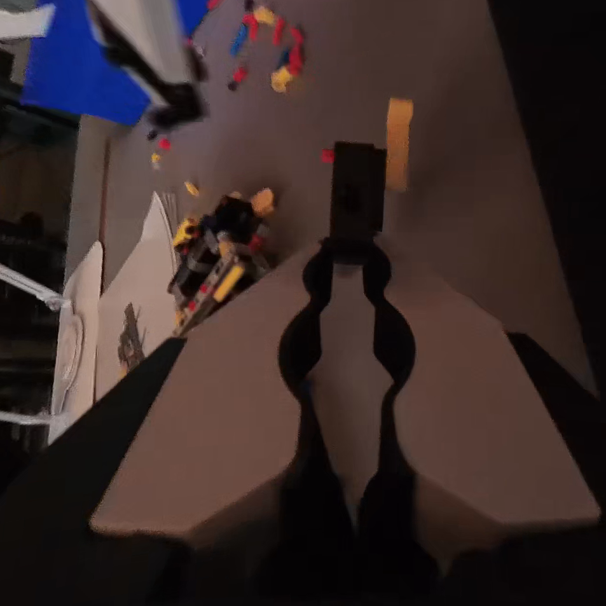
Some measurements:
Input: What's the camera depth reading for point (85,383) (cm)? Digits only.
Output: 55.6
Input: Which of these is closer to the viewer: point (72,101) or point (444,563)?
Output: point (444,563)
Input: Tell which is farther away: point (421,257) or point (397,477).
Output: point (421,257)
